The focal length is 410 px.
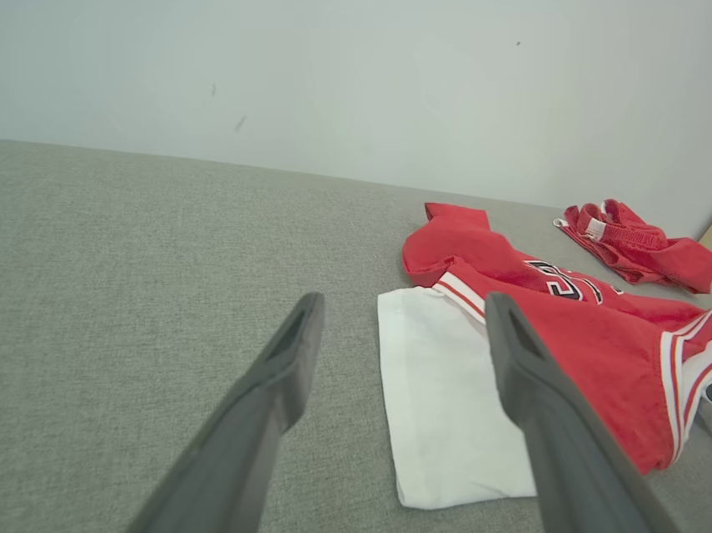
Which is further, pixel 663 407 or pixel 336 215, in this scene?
pixel 336 215

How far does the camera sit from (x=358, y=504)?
179 mm

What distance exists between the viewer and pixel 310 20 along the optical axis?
1.576 ft

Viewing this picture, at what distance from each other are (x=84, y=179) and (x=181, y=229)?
0.102 meters

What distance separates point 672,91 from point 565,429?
93.5 centimetres

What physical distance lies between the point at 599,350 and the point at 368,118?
0.439 metres

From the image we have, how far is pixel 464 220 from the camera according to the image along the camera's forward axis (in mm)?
332

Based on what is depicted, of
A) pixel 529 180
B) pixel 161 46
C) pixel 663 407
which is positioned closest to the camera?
pixel 663 407

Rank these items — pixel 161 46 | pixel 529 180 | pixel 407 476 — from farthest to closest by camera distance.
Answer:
pixel 529 180 → pixel 161 46 → pixel 407 476

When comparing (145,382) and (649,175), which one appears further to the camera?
(649,175)

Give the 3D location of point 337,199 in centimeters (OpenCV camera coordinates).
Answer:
(-1.7, -6.6, 40.4)

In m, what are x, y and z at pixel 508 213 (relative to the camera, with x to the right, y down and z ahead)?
(0.195, -0.068, 0.508)

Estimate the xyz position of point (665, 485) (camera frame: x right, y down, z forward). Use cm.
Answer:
(18.7, 13.4, 22.5)

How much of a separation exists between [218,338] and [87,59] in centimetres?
38.6

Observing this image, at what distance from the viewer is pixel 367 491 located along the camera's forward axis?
0.605ft

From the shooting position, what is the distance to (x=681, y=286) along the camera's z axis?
0.437m

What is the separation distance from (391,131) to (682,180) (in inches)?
29.84

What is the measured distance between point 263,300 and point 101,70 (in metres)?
0.364

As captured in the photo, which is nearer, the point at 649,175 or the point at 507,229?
the point at 507,229

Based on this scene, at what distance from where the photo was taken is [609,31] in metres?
0.601

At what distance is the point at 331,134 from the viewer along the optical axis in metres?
0.569

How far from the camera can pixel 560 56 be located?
60.3cm

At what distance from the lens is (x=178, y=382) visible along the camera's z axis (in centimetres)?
20.3
